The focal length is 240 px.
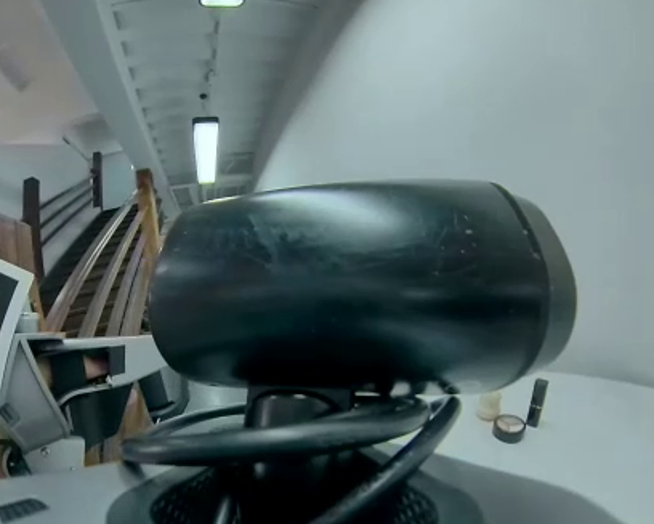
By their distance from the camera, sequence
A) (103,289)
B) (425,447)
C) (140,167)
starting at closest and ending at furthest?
(425,447) → (103,289) → (140,167)

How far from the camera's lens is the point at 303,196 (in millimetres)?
85

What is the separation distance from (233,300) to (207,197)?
3.945 meters

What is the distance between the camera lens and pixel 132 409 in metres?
0.979

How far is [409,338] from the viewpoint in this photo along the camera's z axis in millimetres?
71

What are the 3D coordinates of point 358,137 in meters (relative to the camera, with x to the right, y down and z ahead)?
(0.149, -0.573, 1.098)

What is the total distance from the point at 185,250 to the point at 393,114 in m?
1.030

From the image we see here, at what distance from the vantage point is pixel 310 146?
1540 millimetres

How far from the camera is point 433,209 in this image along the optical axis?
7.7 centimetres

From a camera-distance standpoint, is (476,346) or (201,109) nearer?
(476,346)

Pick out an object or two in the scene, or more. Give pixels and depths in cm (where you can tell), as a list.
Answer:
- cord [305,439]
- black dryer [355,289]: 7.1 cm

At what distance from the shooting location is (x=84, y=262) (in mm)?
781

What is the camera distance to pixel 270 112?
7.252 ft

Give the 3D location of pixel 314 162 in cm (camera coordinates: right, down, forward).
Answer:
(-6.4, -61.9, 150.6)

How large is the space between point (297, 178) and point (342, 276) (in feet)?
5.998

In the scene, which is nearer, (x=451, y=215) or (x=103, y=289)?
(x=451, y=215)

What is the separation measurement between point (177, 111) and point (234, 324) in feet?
8.496

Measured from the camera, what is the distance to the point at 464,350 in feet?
0.234
